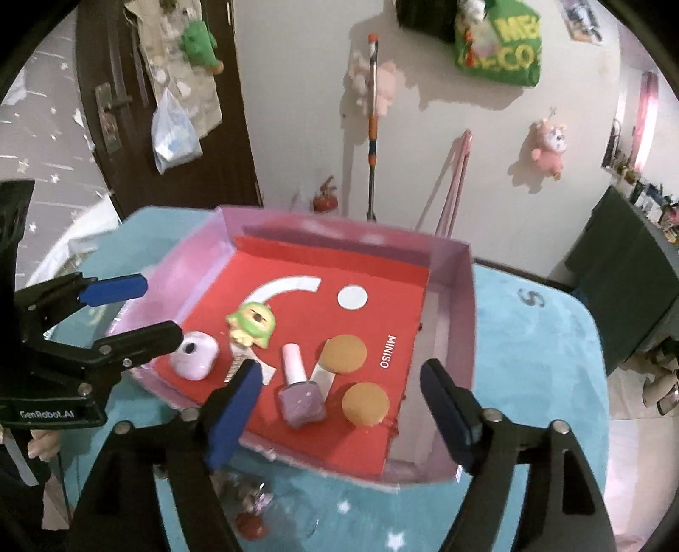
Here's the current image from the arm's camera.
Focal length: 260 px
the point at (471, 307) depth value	0.20 m.
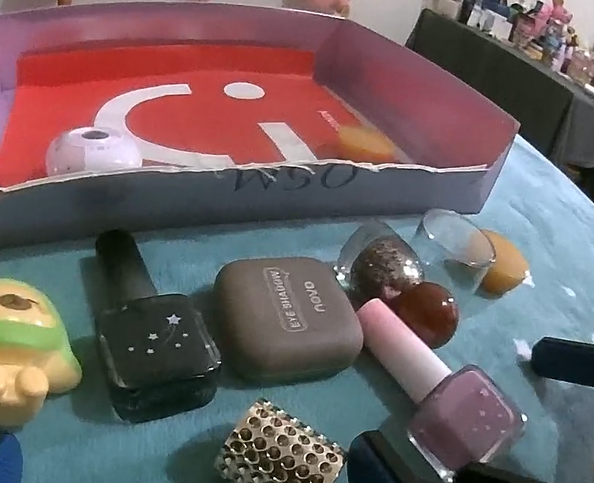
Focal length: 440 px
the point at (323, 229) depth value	0.22 m.
